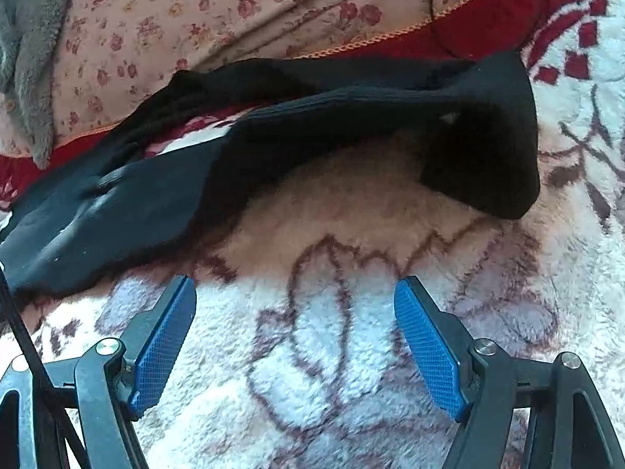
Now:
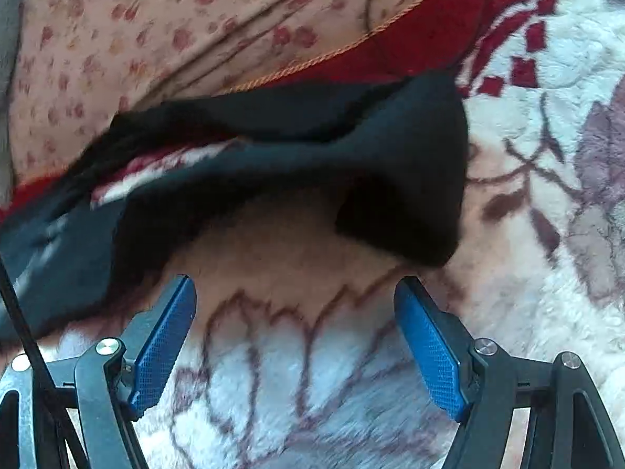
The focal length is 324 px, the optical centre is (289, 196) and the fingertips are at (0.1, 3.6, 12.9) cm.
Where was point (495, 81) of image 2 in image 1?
[551, 70]
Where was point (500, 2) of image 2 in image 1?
[556, 0]
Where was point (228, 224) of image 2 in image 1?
[312, 173]
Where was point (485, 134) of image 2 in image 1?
[543, 116]
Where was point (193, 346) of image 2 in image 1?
[279, 288]
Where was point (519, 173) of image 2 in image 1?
[575, 150]
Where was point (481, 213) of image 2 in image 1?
[546, 180]
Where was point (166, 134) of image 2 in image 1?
[230, 94]
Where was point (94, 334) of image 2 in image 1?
[159, 279]
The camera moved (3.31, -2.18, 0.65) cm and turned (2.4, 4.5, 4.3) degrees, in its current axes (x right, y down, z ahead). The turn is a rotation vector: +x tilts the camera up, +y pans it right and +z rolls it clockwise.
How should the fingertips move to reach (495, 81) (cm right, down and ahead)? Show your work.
Same point in image 1: (551, 70)
Lens distortion: too large to triangulate
Depth ≈ 19.9 cm
Right of the camera ≈ 15.7 cm
Down from the camera ≈ -8.8 cm
Offset = (right, down, depth) - fingertips = (15.7, -8.8, 19.9) - (0.1, 3.6, 12.9) = (15.6, -12.4, 7.0) cm
Is that point where the fingertips would close? no
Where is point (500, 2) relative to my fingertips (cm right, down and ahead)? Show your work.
Same point in image 1: (556, 0)
Lens distortion: too large to triangulate
Depth ≈ 18.8 cm
Right of the camera ≈ 17.4 cm
Down from the camera ≈ -16.0 cm
Offset = (right, down, depth) - fingertips = (17.4, -16.0, 18.8) - (0.1, 3.6, 12.9) = (17.3, -19.6, 5.9) cm
Is that point where the fingertips would close? no
